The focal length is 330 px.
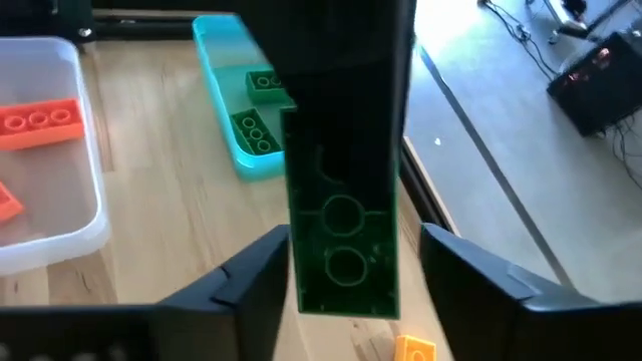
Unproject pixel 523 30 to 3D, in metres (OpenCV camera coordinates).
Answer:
(1.722, -1.327, 2.819)

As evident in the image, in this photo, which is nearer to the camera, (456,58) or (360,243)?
(360,243)

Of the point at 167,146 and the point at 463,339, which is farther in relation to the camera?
the point at 167,146

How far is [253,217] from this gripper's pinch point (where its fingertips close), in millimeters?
239

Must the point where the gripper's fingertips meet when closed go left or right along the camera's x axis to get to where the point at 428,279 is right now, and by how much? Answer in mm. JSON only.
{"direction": "right", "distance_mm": 20}

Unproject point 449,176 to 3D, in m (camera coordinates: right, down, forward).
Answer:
(0.677, -0.027, 1.780)

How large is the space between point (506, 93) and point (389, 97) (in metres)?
2.641

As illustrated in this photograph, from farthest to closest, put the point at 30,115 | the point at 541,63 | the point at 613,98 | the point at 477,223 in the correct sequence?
the point at 541,63, the point at 613,98, the point at 477,223, the point at 30,115

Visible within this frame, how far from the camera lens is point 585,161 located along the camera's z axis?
7.300 feet

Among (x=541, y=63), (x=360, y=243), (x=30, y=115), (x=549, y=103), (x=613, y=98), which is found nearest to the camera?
(x=360, y=243)

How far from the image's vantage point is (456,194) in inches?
68.42

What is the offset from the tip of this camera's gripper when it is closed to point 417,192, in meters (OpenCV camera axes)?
(0.103, -0.006, 0.295)

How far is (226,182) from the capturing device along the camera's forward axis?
34.0 cm

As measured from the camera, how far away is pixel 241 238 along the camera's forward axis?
31.8 cm

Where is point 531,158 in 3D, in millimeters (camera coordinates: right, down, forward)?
(1308, -147, 2062)

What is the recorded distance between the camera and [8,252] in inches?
8.17

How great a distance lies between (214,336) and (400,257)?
33.3cm

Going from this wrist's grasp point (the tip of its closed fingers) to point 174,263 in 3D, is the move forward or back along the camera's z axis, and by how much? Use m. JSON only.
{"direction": "forward", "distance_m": 0.180}

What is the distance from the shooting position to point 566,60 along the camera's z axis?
2789mm

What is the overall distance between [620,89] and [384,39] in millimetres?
2889

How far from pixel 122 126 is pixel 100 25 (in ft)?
0.430

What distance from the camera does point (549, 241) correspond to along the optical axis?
1785mm

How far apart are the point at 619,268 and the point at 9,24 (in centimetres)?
260.5

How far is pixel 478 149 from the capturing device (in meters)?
1.950

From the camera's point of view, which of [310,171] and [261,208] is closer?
[310,171]

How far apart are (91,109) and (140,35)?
0.395 feet

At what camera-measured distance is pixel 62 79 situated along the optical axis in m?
0.304
